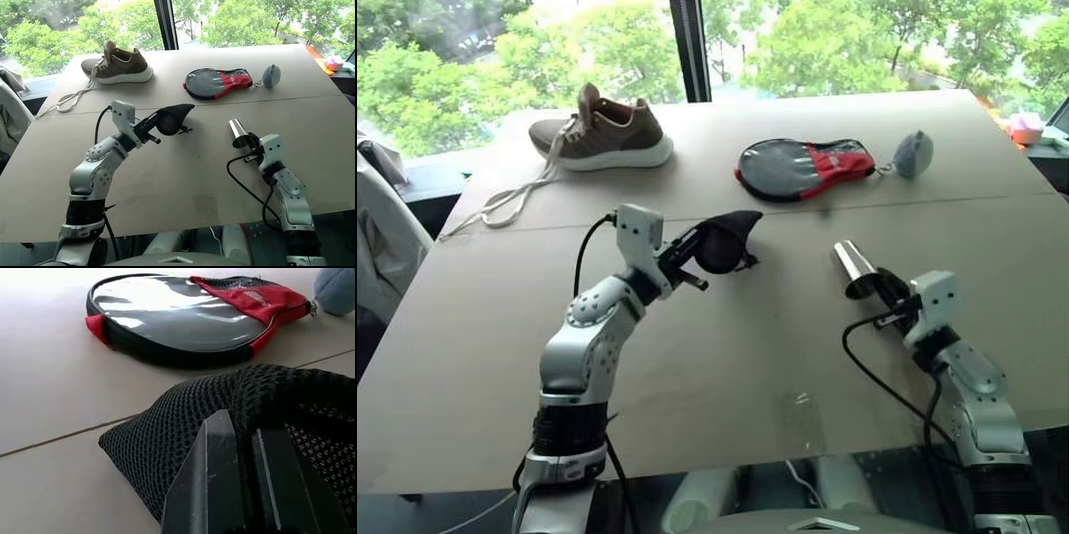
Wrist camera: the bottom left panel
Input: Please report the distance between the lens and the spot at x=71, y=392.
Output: 0.229 metres
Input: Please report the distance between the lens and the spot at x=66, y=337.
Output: 0.286 metres
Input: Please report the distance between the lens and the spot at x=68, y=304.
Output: 0.335 metres
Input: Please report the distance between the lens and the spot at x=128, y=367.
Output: 0.267 metres
